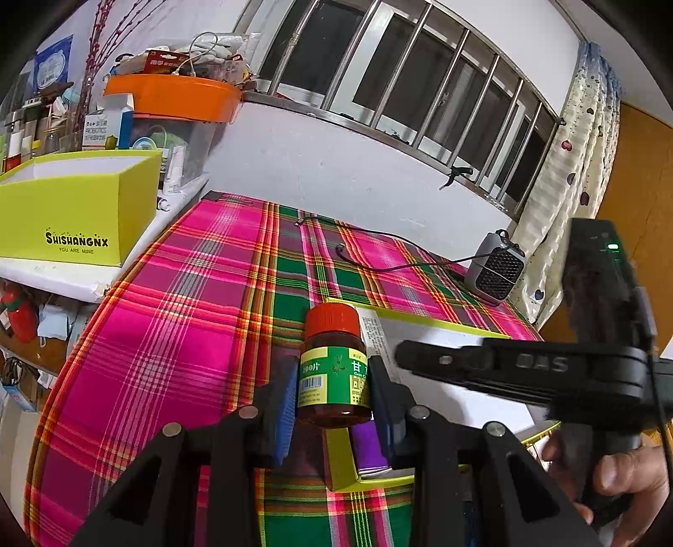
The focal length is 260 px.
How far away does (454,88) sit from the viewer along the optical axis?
1.922ft

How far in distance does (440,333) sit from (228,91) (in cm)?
51.3

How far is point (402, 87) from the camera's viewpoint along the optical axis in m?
0.567

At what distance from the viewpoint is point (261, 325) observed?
0.222 metres

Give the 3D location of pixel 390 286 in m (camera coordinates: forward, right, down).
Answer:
(0.367, 0.083, -0.013)

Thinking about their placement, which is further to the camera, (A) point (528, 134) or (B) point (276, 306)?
(A) point (528, 134)

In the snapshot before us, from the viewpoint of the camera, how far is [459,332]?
28.1 cm

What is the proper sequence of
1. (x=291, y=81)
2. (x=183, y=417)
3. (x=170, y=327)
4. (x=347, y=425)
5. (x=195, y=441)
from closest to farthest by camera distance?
1. (x=195, y=441)
2. (x=347, y=425)
3. (x=183, y=417)
4. (x=170, y=327)
5. (x=291, y=81)

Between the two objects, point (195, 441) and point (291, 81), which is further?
point (291, 81)

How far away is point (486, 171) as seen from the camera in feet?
2.525

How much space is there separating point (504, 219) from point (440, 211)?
0.346m

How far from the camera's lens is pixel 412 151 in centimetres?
64.6

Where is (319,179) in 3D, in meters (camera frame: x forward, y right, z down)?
(0.650, -0.040, -0.314)

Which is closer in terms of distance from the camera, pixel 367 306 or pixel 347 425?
pixel 347 425

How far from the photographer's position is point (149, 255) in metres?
0.232

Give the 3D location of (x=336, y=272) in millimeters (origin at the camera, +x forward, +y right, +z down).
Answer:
(342, 4, -30)

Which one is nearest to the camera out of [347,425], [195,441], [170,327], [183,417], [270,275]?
[195,441]

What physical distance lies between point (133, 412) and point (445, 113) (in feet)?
3.257

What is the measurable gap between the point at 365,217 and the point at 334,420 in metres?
0.714

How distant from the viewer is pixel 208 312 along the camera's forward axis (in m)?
0.208

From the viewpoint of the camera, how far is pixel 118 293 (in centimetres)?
17.5

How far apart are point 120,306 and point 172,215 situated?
0.232 m

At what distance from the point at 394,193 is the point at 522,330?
51.7 cm
